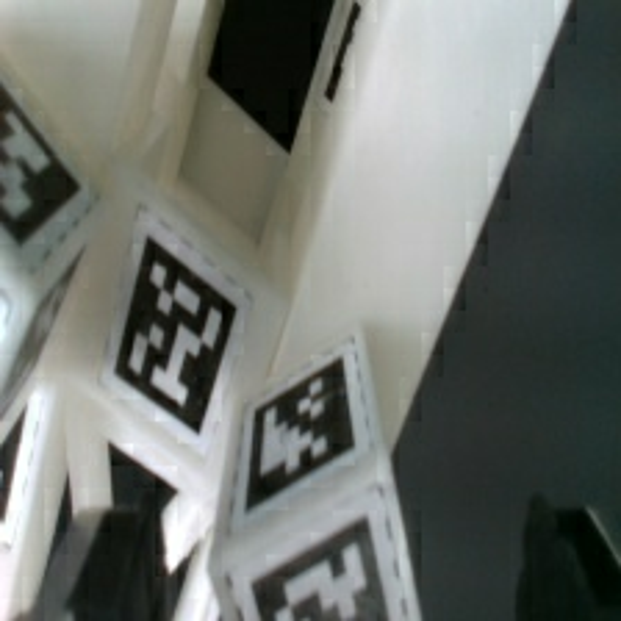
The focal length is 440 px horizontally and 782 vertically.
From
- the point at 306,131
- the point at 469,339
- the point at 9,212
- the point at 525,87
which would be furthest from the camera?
the point at 469,339

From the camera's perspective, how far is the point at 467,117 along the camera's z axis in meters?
0.093

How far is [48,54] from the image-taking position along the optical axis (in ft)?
0.289

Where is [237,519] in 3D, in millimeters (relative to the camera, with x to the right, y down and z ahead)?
(-15, 22, 82)

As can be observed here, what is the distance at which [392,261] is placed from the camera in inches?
3.91

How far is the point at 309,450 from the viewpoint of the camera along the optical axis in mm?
85

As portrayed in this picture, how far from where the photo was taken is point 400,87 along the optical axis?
0.091 m

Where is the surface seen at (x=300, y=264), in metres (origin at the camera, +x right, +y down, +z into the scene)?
(-0.003, -0.005, 0.101)

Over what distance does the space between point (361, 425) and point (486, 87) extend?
0.048m

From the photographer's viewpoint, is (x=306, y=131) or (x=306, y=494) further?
(x=306, y=131)

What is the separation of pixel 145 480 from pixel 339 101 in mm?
154

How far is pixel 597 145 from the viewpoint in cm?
19.6

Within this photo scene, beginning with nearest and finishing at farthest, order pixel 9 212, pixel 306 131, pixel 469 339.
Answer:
1. pixel 9 212
2. pixel 306 131
3. pixel 469 339

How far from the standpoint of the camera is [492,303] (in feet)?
0.681

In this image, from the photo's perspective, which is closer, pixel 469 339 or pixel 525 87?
pixel 525 87

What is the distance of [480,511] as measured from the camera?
23.1 centimetres

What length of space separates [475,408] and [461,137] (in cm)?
14.3

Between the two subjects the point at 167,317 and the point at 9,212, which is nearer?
the point at 9,212

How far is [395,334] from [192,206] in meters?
0.107

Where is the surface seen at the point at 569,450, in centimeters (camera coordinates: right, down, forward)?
(13.1, 4.2, 22.7)

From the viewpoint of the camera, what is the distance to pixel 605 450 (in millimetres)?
228

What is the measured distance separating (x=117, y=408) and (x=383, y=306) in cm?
6.5
